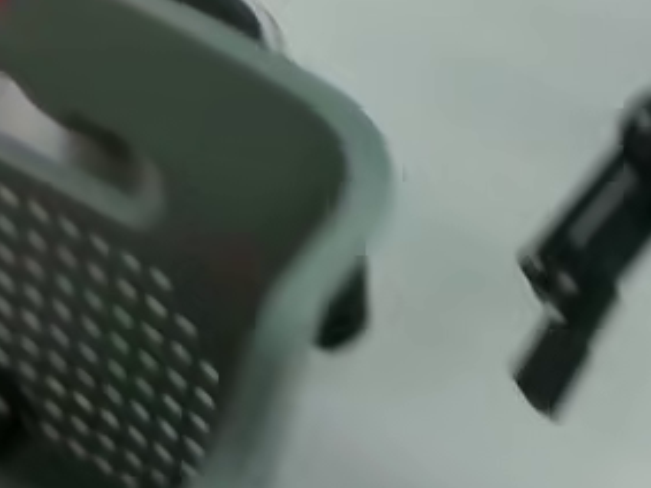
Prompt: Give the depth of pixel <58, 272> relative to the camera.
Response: 396 millimetres.

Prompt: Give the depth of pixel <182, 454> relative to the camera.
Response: 401 millimetres.

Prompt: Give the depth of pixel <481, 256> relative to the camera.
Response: 589 millimetres.

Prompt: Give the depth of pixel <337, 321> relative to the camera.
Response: 496 millimetres.

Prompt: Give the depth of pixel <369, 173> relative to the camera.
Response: 297 millimetres.

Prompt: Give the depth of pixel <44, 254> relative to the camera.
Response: 395 millimetres.

